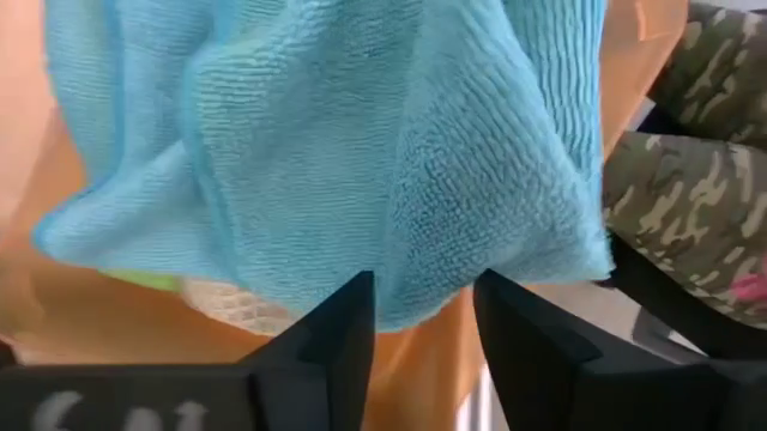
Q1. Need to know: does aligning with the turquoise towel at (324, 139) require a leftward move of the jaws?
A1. yes

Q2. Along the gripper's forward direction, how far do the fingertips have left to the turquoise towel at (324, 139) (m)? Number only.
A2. 0.006

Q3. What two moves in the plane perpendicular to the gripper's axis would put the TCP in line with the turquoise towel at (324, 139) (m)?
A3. left: 0.026 / up: 0.040

